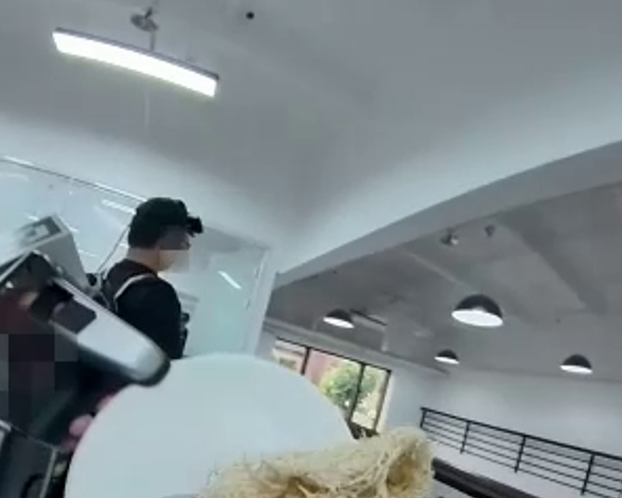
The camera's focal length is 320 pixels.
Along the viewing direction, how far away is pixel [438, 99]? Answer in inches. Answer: 82.0 in
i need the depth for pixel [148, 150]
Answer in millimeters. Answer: 3224 mm
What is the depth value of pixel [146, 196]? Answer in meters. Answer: 3.126 m
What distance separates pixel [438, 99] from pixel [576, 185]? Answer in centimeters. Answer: 122.1 cm
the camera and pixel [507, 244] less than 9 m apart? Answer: yes
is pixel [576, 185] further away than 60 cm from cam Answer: yes
